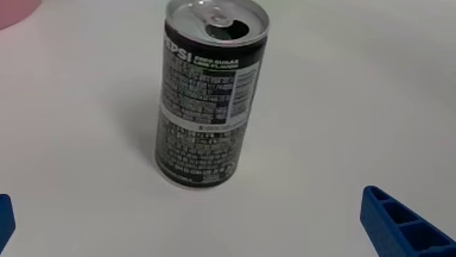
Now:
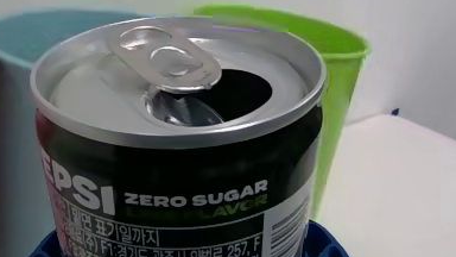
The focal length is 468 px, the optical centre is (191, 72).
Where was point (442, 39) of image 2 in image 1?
out of view
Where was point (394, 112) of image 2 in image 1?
out of view
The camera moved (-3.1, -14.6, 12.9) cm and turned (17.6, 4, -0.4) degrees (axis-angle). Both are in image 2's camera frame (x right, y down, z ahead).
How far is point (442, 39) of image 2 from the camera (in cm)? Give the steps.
Match in image 1: out of view, so can't triangulate
Depth ≈ 92.3 cm
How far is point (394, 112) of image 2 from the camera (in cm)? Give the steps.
Match in image 1: out of view, so can't triangulate
Depth ≈ 91.5 cm
